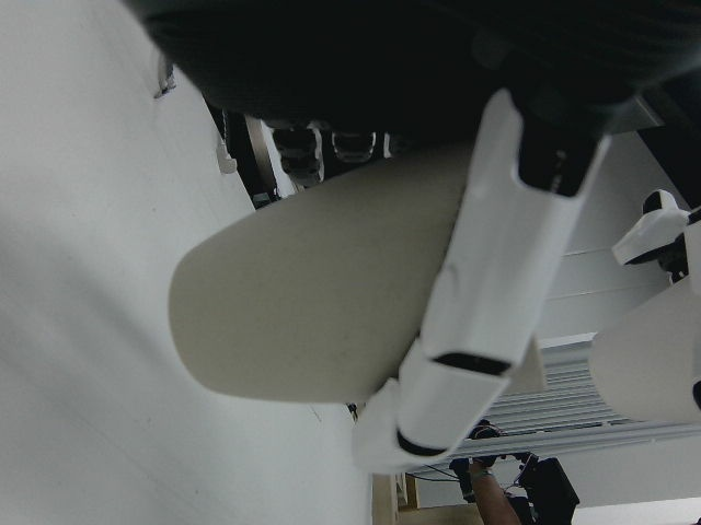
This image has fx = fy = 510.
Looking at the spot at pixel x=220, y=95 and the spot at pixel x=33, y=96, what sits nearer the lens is the spot at pixel x=220, y=95.
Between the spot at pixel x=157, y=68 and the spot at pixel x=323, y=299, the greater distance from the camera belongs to the spot at pixel x=157, y=68.
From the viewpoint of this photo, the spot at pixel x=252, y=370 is 12.8 centimetres away.
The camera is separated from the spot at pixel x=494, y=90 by 9.4 centimetres.
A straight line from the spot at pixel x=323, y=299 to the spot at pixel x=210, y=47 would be 5.8 centimetres long.
